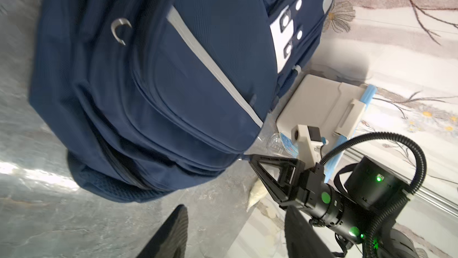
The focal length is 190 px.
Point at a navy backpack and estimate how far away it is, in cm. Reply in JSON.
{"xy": [178, 34], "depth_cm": 13.9}
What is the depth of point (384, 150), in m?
0.727
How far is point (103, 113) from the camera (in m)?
0.145
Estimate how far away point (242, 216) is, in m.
0.739
